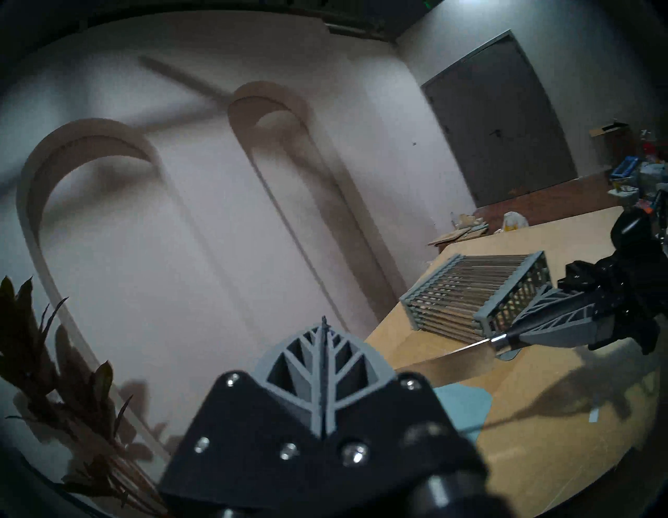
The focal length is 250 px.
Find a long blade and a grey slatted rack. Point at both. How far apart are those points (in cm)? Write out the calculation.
Long blade: pixel (464, 348), depth ≈ 23.1 cm
Grey slatted rack: pixel (476, 293), depth ≈ 45.2 cm
Difference in the image plane ≈ 14.7 cm
Depth difference = 45.2 − 23.1 = 22.1 cm
Total distance = √(difference in the image plane² + depth difference²) = √(14.7² + 22.1²) = 26.5 cm
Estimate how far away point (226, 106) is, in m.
1.585
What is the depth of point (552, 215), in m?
2.330
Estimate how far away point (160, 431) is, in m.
1.197
